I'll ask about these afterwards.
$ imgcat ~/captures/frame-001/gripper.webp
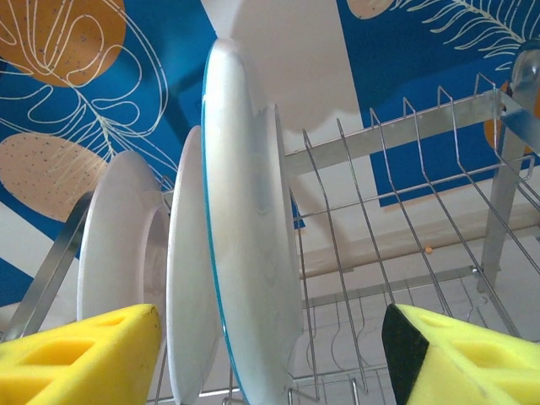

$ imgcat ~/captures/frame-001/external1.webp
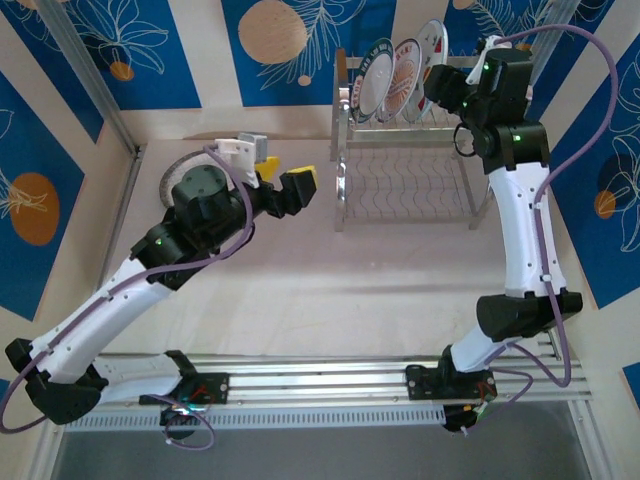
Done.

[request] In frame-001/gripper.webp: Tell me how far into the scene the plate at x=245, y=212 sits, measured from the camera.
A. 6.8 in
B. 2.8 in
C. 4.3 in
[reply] C
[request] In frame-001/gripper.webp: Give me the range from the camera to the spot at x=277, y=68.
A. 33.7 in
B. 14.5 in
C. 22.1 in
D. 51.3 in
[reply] B
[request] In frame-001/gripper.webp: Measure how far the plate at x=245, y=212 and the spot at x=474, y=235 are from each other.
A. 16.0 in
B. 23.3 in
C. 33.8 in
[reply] B
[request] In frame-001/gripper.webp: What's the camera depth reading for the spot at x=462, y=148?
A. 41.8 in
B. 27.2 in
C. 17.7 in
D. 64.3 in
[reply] C
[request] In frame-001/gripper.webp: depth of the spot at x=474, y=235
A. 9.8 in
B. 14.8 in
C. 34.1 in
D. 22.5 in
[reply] D
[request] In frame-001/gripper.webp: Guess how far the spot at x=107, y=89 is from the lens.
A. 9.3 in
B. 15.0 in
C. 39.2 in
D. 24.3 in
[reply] B
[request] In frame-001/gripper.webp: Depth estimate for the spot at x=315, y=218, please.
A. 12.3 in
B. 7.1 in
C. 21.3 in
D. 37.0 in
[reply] C
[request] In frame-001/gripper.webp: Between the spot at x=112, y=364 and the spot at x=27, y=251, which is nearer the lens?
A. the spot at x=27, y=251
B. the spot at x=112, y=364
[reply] B
